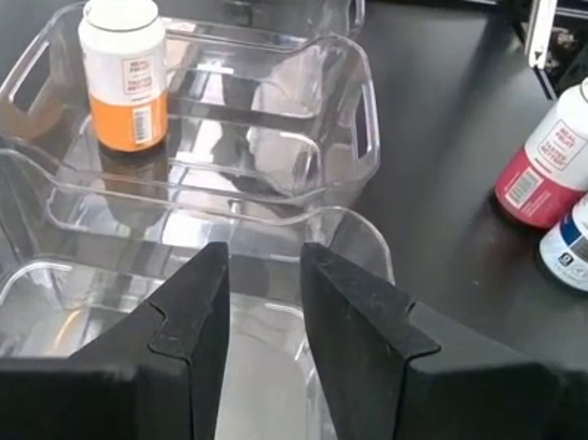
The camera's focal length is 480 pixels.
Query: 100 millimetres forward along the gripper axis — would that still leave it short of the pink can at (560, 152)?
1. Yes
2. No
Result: 1.
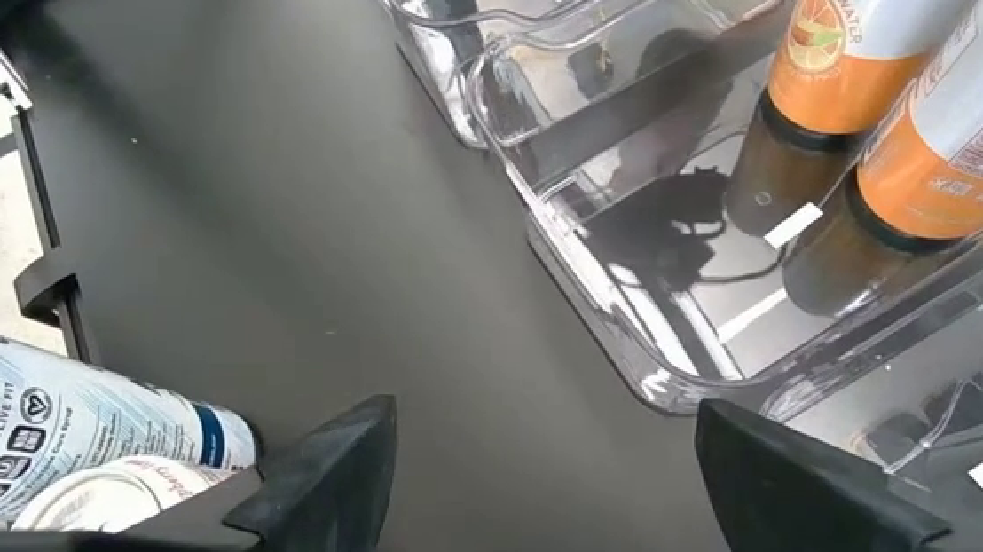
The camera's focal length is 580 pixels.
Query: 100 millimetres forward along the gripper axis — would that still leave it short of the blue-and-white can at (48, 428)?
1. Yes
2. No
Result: 2.
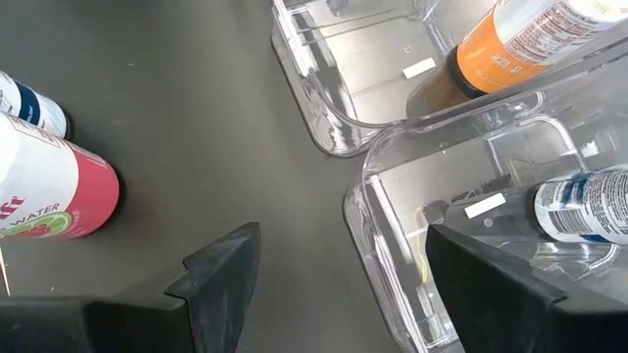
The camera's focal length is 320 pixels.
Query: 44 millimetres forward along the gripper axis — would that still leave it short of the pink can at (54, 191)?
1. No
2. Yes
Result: 2.
